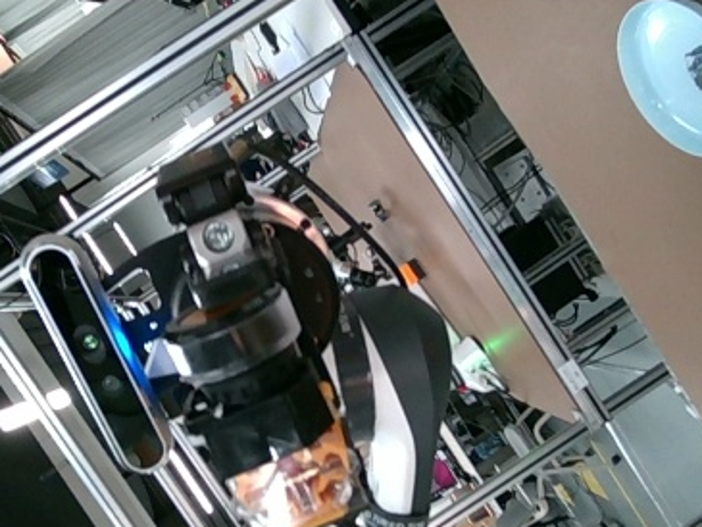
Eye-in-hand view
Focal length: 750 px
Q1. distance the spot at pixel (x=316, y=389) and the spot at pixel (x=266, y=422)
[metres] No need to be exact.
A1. The distance separating the spot at pixel (x=316, y=389) and the spot at pixel (x=266, y=422) is roughly 0.02 m.

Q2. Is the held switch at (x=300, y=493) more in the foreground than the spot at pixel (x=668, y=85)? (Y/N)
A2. Y

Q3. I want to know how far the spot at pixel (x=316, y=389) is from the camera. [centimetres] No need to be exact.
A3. The camera is separated from the spot at pixel (x=316, y=389) by 23 cm.

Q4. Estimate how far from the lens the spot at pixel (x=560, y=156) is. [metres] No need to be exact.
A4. Measured from the camera, the spot at pixel (x=560, y=156) is 1.23 m away.

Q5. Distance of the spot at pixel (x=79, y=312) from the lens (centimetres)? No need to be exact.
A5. The spot at pixel (x=79, y=312) lies at roughly 33 cm from the camera.

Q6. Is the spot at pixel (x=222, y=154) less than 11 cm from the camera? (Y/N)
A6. N

